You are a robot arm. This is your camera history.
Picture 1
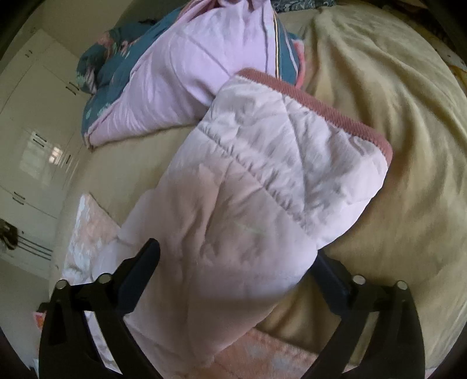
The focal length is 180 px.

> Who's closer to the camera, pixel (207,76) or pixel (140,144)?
Pixel (207,76).
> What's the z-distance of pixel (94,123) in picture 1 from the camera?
43.6 centimetres.
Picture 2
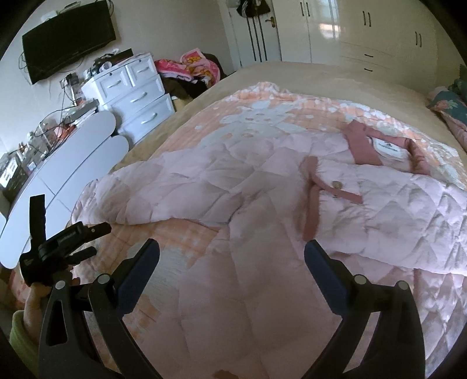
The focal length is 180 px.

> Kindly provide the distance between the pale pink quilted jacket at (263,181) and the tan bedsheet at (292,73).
93.7 centimetres.
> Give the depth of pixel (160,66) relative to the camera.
118.8 centimetres.
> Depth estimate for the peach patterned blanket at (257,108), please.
50.8 centimetres.
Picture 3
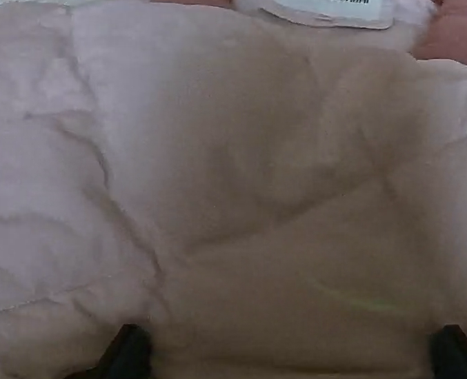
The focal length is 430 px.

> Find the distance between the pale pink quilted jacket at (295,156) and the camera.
12.5 centimetres.
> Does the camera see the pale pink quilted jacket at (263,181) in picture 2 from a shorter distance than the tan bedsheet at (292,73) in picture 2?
Yes.
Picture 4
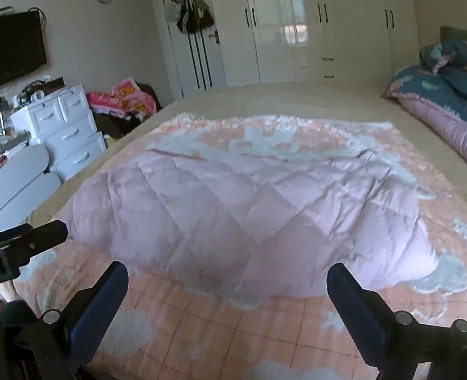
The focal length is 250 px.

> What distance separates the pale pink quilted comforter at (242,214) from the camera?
31.5 centimetres.
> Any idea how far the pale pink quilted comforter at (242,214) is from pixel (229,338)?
16.0 centimetres.
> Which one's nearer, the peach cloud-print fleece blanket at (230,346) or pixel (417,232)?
Pixel (417,232).
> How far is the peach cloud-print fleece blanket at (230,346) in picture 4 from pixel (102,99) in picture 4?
205.8 centimetres.
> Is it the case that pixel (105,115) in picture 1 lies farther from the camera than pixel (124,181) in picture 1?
Yes.
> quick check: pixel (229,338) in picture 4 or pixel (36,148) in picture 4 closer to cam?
Pixel (229,338) in picture 4.
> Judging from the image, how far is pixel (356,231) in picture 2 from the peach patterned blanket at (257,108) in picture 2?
46.2 centimetres.
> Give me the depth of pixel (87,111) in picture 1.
54.7 centimetres.
